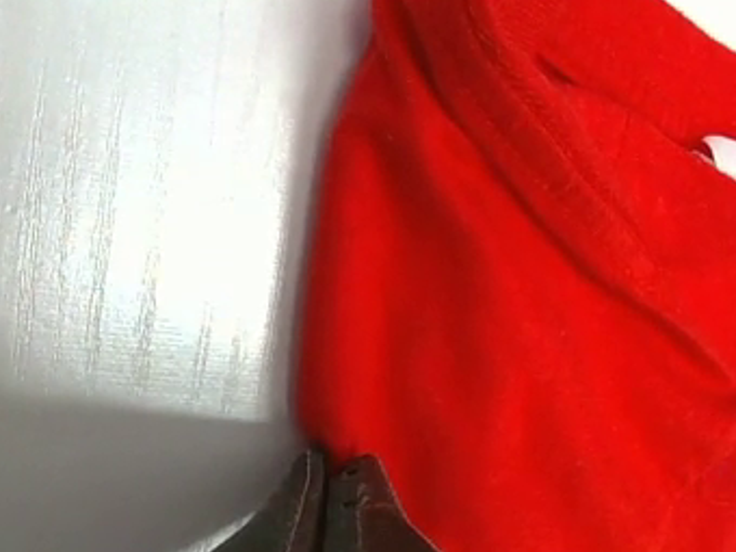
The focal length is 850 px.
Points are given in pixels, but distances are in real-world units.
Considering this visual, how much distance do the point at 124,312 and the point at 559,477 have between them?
9.2cm

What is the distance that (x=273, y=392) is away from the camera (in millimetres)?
142

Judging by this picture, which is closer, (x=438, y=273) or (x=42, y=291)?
(x=42, y=291)

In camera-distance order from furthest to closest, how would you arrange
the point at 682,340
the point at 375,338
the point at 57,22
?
the point at 682,340 > the point at 375,338 > the point at 57,22

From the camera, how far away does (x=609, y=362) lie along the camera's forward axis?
17.7 centimetres

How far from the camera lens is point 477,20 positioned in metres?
0.139

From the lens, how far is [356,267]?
14.3cm

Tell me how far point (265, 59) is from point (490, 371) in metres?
0.066

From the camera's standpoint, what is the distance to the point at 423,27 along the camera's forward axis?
142 mm

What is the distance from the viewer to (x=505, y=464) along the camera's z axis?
15.9 centimetres

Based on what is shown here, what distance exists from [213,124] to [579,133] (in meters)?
0.066

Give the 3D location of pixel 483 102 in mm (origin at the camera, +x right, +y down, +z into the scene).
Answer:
(20, -29, 146)

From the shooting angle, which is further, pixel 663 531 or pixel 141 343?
pixel 663 531

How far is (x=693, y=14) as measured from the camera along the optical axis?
7.47 inches

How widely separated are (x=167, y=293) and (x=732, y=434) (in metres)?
0.140

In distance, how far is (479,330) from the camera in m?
0.152

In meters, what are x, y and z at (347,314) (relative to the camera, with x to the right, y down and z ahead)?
(-0.003, 0.007, 0.142)

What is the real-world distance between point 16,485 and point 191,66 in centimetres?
6.7

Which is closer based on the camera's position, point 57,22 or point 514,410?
point 57,22

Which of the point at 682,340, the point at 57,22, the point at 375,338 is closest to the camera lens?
the point at 57,22

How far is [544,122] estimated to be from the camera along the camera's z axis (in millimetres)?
150

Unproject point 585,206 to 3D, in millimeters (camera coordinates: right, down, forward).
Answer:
(41, -13, 161)

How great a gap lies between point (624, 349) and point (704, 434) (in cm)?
3.5
